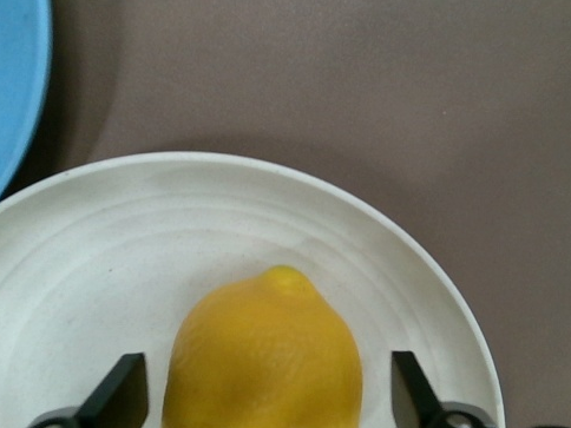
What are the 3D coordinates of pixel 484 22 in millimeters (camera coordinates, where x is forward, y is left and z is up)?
(165, -74, 72)

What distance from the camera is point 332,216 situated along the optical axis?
0.159m

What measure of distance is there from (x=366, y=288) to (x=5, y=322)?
0.446 feet

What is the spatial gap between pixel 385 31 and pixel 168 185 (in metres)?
0.097

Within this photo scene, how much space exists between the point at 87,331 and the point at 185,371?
0.065 m

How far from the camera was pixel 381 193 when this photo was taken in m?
0.178

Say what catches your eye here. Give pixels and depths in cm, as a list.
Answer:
- lemon (263, 377): 12.9 cm

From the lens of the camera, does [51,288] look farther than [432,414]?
Yes

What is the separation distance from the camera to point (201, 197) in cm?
16.3

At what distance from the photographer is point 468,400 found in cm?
16.8

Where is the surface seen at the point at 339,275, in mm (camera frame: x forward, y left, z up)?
(171, -20, -23)

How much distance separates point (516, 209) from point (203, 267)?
4.91 inches

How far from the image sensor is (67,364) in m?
0.183

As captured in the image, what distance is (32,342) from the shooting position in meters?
0.180

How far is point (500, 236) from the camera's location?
18.1 centimetres

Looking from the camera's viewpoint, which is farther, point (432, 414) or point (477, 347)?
point (477, 347)

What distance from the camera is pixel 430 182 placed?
0.177 meters
